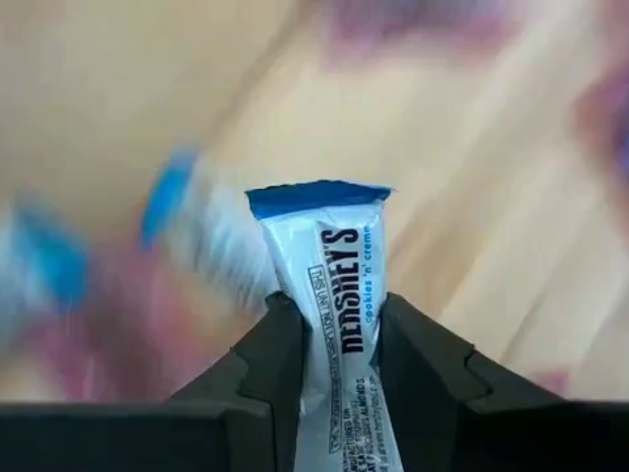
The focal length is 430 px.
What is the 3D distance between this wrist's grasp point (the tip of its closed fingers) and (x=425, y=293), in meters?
0.122

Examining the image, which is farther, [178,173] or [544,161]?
[544,161]

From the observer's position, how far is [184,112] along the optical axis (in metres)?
0.189

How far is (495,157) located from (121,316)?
8.18 inches

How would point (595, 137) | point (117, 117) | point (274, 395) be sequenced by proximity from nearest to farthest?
point (274, 395) < point (117, 117) < point (595, 137)

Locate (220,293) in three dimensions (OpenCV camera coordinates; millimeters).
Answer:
(-42, 26, 190)

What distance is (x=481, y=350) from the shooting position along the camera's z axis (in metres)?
0.229

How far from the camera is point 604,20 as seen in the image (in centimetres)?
27.0

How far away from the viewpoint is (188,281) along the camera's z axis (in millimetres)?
185

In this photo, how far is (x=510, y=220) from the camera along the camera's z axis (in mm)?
239

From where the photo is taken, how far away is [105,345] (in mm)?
173

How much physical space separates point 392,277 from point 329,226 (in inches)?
5.11

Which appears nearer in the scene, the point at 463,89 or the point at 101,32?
the point at 101,32

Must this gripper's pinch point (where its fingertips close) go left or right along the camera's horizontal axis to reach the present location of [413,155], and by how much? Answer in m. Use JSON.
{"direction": "right", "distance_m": 0.045}

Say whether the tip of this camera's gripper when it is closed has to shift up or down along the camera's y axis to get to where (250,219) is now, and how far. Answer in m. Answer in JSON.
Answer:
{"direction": "up", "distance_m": 0.028}

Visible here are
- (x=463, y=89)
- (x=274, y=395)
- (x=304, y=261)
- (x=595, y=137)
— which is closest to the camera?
(x=274, y=395)

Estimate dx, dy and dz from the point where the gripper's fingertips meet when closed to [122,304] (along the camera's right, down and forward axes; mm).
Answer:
(-88, 9, 66)

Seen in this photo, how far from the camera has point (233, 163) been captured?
0.195 meters

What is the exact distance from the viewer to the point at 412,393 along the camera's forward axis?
78 millimetres

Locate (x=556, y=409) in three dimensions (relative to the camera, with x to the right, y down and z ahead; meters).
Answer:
(0.024, 0.017, 0.042)

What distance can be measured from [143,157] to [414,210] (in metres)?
0.134

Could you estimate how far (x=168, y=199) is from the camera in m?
0.185

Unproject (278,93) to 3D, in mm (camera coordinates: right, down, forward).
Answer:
(-17, -68, 203)

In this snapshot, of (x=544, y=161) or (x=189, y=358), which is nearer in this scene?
(x=189, y=358)

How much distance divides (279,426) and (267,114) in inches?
6.36

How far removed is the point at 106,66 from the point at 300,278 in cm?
14.8
